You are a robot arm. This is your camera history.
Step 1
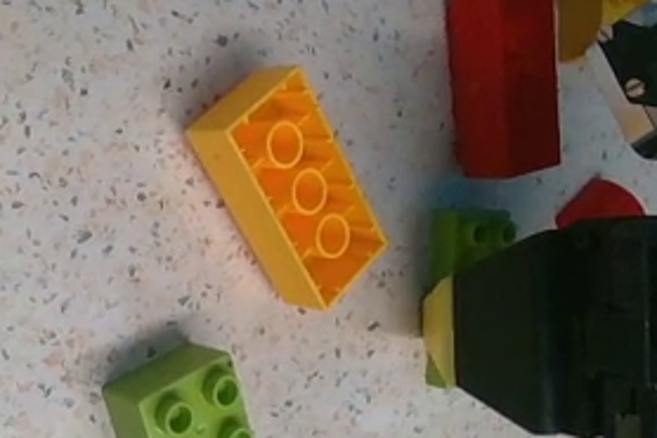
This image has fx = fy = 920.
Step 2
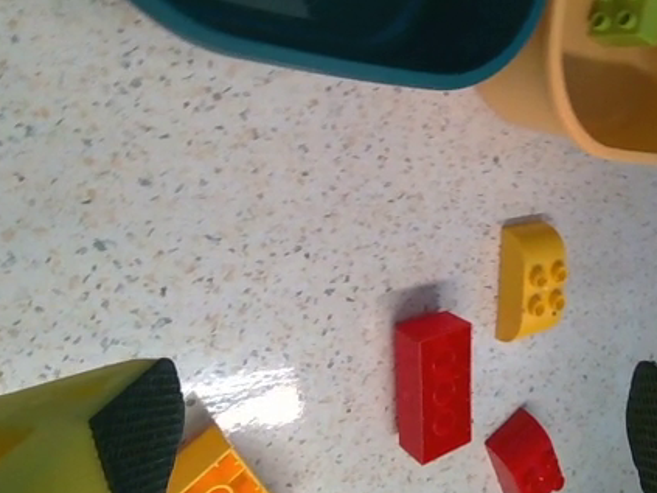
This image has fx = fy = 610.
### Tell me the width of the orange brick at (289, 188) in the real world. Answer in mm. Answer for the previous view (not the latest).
Around 36 millimetres, I'd say.

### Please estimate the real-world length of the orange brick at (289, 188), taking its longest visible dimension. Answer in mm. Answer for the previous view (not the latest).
around 66 millimetres

